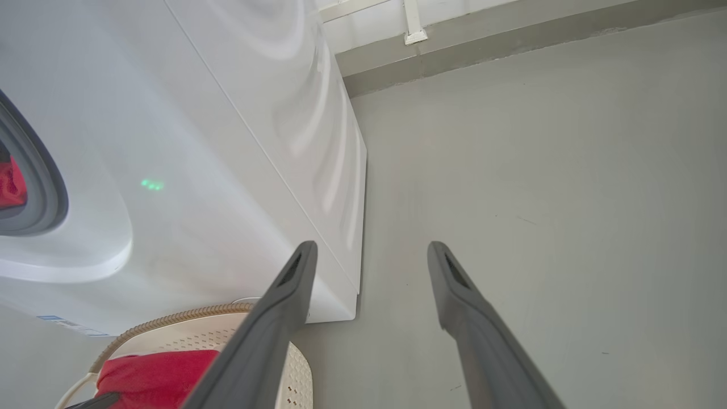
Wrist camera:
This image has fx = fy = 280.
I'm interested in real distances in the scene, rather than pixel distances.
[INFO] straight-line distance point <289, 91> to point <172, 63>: 15.8cm
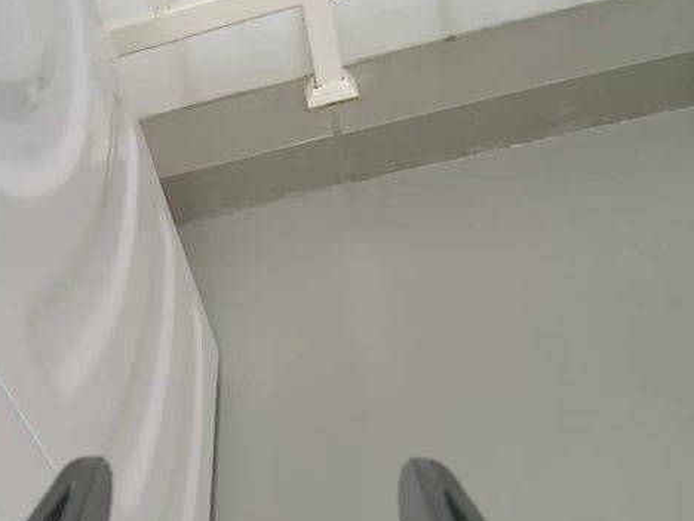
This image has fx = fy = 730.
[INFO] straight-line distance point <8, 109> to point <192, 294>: 34.6cm
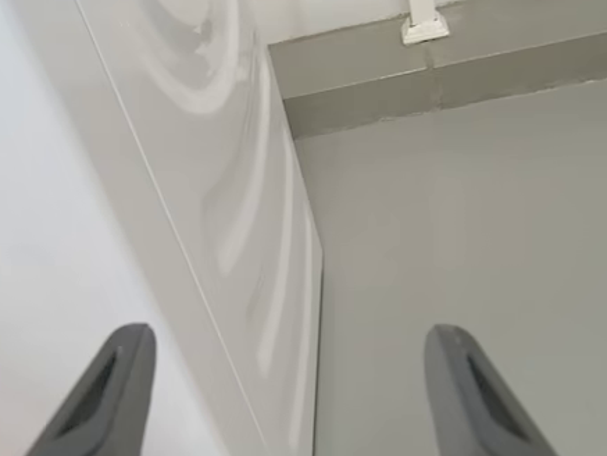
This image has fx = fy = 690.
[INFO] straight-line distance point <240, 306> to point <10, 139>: 21.7cm
